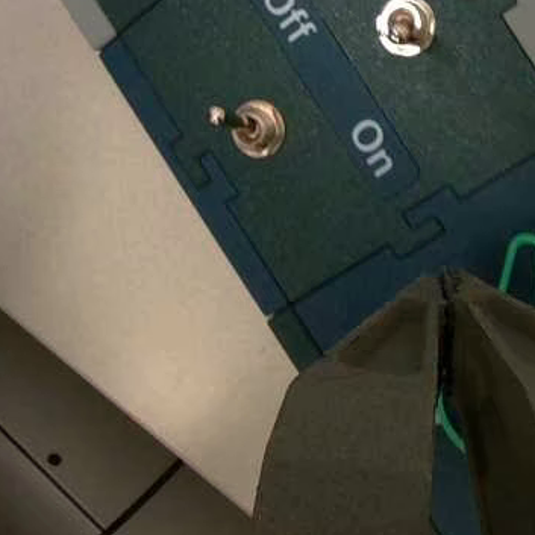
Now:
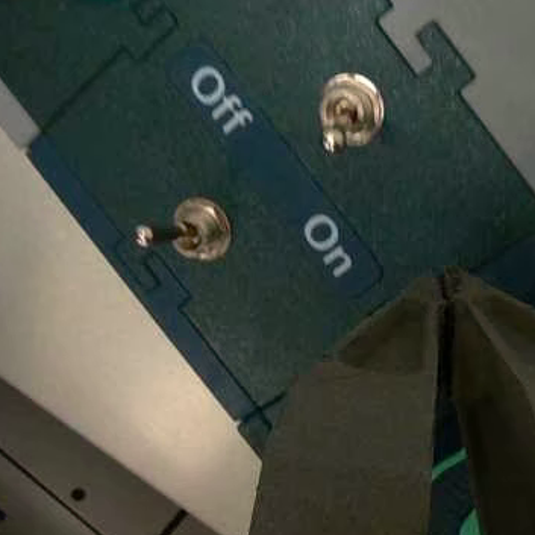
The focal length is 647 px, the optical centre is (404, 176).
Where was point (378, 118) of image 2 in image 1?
[429, 34]
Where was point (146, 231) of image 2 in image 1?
[219, 112]
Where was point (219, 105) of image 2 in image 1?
[287, 16]
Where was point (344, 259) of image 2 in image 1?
[386, 161]
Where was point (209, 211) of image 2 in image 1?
[267, 112]
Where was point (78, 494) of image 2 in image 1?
[54, 459]
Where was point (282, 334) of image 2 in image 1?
[321, 230]
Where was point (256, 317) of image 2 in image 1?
[299, 213]
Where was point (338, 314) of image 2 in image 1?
[375, 212]
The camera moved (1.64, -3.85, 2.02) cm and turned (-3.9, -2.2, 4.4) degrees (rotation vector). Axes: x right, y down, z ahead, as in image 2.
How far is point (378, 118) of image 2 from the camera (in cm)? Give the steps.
In image 1: (429, 34)
Lens distortion: small
Corrected for the turn = (429, 34) rotated by (3.9, 2.2, -4.4) degrees = (442, -16)
Shift in y = -16 − 118 = -134 px
Pixels from centre = -16 − 176 = -192 px
Depth = (focal length × move down − pixels from centre × move ahead) ÷ shift = (647 × (-3.85) − (-192) × 2.02) ÷ (-134) = (-2490.95 − (-387.84)) ÷ (-134) = -2103.11 ÷ (-134) = 15.7 cm
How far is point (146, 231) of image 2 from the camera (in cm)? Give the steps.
In image 1: (219, 112)
Lens distortion: small
Corrected for the turn = (219, 112) rotated by (3.9, 2.2, -4.4) degrees = (238, 82)
Shift in y = 82 − 231 = -149 px
Pixels from centre = 82 − 176 = -94 px
Depth = (focal length × move down − pixels from centre × move ahead) ÷ shift = (647 × (-3.85) − (-94) × 2.02) ÷ (-149) = (-2490.95 − (-189.88)) ÷ (-149) = -2301.07 ÷ (-149) = 15.4 cm
